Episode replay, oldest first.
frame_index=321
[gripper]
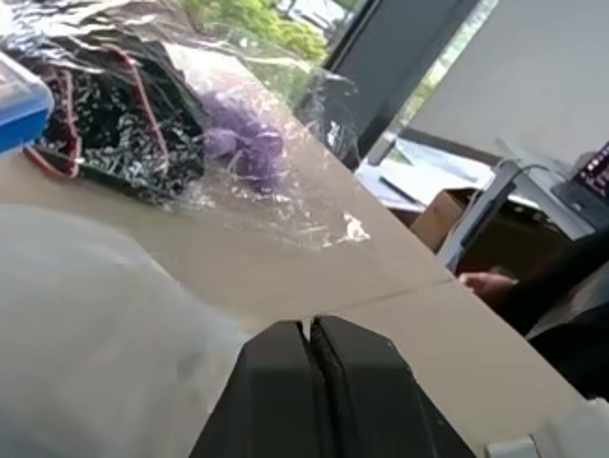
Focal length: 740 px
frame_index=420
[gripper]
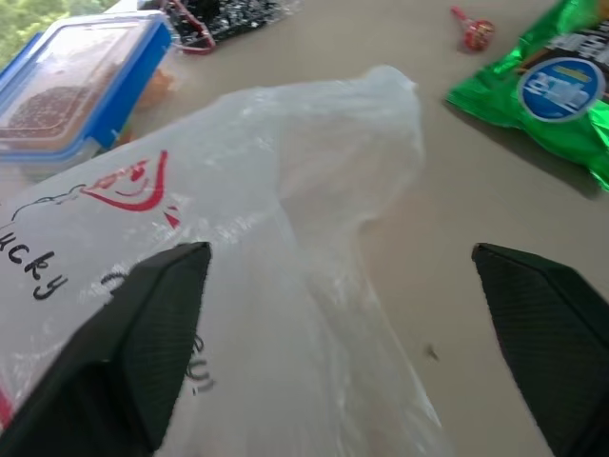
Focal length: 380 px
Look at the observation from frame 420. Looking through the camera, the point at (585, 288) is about 6.9 cm away.
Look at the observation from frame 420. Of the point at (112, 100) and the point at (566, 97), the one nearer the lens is the point at (566, 97).
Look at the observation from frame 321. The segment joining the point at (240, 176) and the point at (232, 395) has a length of 48.1 cm.
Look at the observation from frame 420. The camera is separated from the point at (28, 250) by 12.8 cm.
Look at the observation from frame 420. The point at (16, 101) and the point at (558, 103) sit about 39.9 cm from each other.
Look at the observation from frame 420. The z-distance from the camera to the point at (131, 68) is 30.3 cm.
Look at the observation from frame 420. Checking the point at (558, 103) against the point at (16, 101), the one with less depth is the point at (558, 103).
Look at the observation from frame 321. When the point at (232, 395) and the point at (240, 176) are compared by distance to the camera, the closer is the point at (232, 395).
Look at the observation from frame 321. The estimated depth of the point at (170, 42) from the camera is 60.2 cm.
